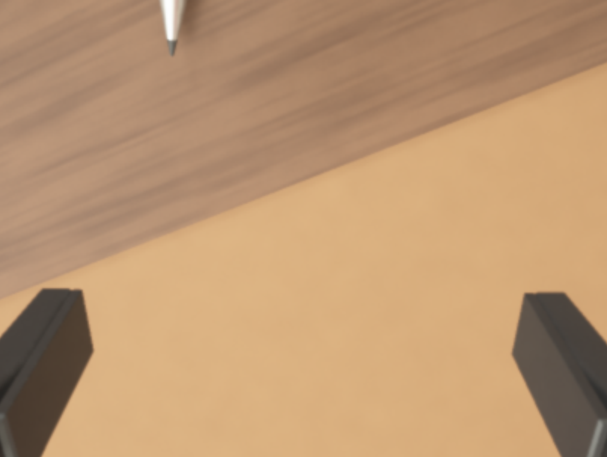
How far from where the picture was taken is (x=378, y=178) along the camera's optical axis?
18.7 centimetres

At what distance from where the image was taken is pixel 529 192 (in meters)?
0.187

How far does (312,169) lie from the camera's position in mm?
185

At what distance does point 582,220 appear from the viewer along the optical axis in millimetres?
192

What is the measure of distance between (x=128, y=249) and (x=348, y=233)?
76mm

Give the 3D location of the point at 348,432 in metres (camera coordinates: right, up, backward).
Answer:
(0.018, -0.082, -0.240)

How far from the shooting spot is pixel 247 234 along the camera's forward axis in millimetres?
198

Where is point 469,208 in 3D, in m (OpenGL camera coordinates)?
(0.054, 0.006, -0.191)

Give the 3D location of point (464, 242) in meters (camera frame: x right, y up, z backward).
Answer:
(0.054, -0.004, -0.197)

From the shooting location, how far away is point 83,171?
18.7cm

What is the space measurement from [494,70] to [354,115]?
4.2 cm

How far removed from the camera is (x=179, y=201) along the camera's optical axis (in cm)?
19.1

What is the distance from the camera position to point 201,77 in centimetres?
17.2

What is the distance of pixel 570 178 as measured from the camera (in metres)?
0.185

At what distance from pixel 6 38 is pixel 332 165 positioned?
102mm
